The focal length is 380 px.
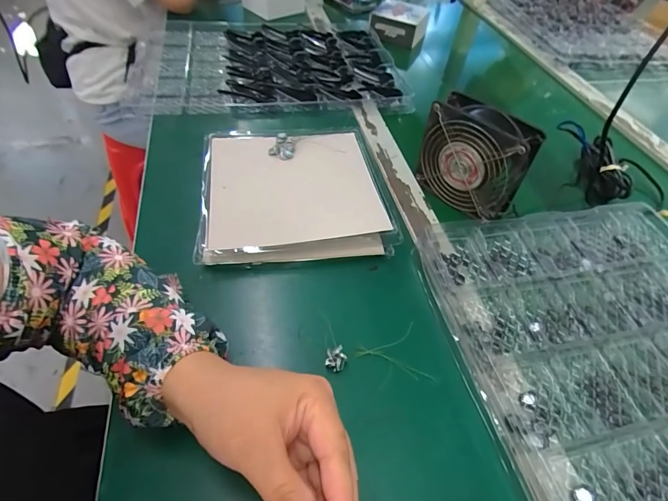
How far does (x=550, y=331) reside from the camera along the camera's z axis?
34.8 centimetres

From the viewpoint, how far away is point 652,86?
2.807 feet

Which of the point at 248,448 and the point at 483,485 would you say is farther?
the point at 483,485

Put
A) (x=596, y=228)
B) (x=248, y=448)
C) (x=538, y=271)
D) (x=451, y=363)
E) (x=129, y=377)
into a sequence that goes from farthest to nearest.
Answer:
(x=596, y=228) → (x=538, y=271) → (x=451, y=363) → (x=129, y=377) → (x=248, y=448)

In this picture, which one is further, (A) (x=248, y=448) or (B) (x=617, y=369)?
(B) (x=617, y=369)

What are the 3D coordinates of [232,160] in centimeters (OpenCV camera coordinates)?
(-12.5, -11.0, 46.2)

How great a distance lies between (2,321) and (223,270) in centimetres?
18.5

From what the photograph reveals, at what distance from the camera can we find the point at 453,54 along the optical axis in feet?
4.072

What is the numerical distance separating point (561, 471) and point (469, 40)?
4.087 ft

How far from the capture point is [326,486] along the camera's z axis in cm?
18.6

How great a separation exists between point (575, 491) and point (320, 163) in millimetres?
395

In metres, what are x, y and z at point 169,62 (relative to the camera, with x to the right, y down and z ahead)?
(-0.295, -0.336, 0.673)

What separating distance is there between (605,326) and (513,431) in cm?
15.6

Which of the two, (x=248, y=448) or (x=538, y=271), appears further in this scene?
(x=538, y=271)

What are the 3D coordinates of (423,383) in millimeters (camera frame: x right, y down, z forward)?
(76, 114, 322)

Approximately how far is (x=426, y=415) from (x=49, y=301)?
0.969 feet

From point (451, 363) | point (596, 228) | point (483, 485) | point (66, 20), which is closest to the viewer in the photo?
point (483, 485)

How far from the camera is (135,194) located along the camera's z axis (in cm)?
116.6

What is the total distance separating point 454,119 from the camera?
16.57 inches

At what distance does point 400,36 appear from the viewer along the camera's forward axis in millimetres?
822

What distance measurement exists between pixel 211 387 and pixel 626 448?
30.8 cm

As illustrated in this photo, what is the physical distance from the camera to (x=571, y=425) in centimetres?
29.2

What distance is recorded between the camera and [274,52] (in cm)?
70.5
